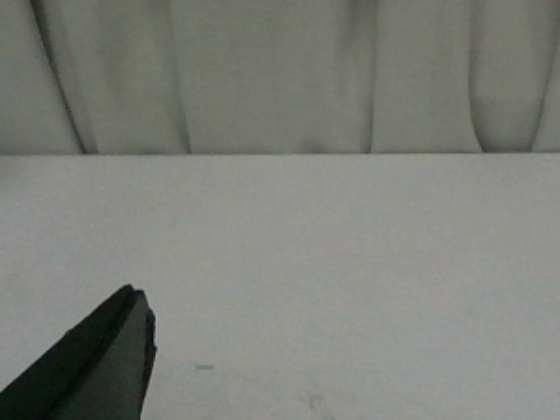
closer to viewer the point at (263,312) vs the point at (353,164) = point at (263,312)
true distance the point at (353,164) to the point at (133,21) (centimetres) = 19.7
the point at (156,182) depth from viewpoint (centimetres) = 58.3
depth reading for the point at (544,263) (centimetres) = 48.3
farther of the point at (133,21) and the point at (208,349) = point at (133,21)
depth at the point at (497,413) (centimetres) = 39.4
